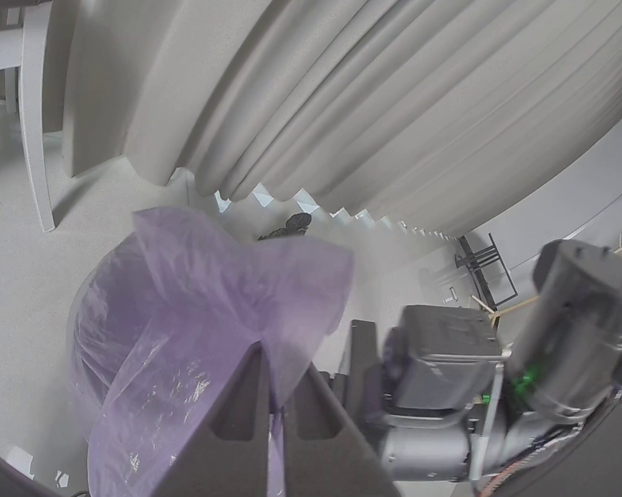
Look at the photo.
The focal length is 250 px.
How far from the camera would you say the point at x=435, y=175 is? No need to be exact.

about 990 millimetres

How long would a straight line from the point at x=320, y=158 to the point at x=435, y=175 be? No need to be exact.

about 598 millimetres

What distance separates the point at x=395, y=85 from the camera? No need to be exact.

about 504 millimetres

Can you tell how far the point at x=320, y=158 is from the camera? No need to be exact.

about 686 millimetres

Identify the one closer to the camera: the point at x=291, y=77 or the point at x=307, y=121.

the point at x=291, y=77

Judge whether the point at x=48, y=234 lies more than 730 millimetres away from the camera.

no

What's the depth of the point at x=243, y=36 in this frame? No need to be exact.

about 277 millimetres

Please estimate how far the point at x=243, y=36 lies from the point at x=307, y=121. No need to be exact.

about 229 millimetres

